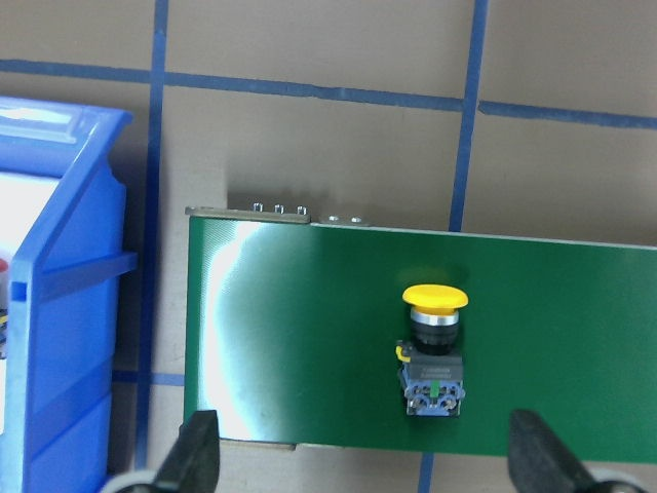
Is the yellow button near (429, 298) located at the right of the gripper, in this picture? Reply YES or NO.
YES

Suppose you drive the end effector forward by 20 cm. Would you still come up short of the yellow button near (429, 298)? Reply YES or NO.
NO

In the gripper frame, how far must I translate up or down so I'm aligned with the yellow button near (429, 298)? Report lengths in cm. Positive means down.
-1.0

